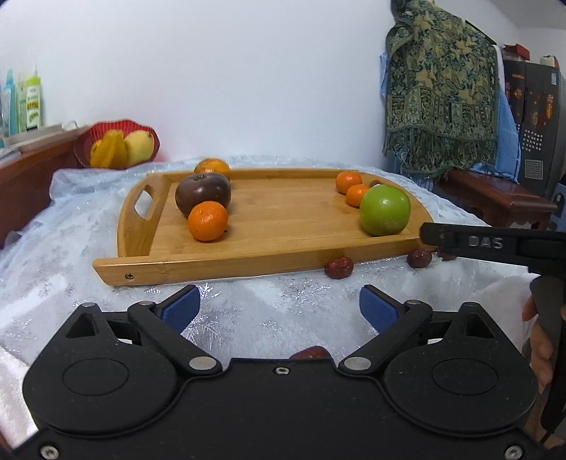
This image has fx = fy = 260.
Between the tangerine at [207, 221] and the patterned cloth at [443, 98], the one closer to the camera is the tangerine.
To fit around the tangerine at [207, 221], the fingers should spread 0.040 metres.
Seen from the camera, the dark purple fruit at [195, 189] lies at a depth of 0.281 metres.
